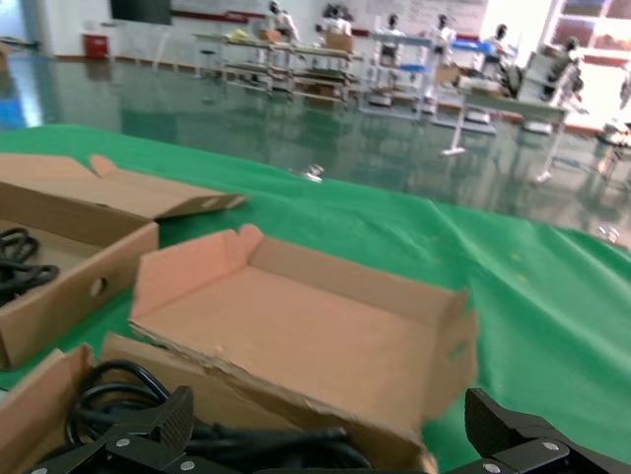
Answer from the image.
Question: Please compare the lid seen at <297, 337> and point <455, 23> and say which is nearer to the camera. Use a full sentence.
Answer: Weighing the lid seen at <297, 337> against point <455, 23> for camera distance, the nearer is the lid seen at <297, 337>.

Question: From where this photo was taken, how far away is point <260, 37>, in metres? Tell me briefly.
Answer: The distance from the camera to point <260, 37> is 5.513 metres.

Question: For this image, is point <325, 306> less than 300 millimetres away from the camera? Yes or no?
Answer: no

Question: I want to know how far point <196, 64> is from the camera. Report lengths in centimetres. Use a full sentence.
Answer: From where the picture was taken, point <196, 64> is about 578.1 centimetres away.

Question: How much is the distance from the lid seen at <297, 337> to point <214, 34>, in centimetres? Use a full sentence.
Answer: The real-world distance between the lid seen at <297, 337> and point <214, 34> is approximately 625.8 centimetres.

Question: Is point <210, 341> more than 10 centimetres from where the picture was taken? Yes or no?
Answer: yes

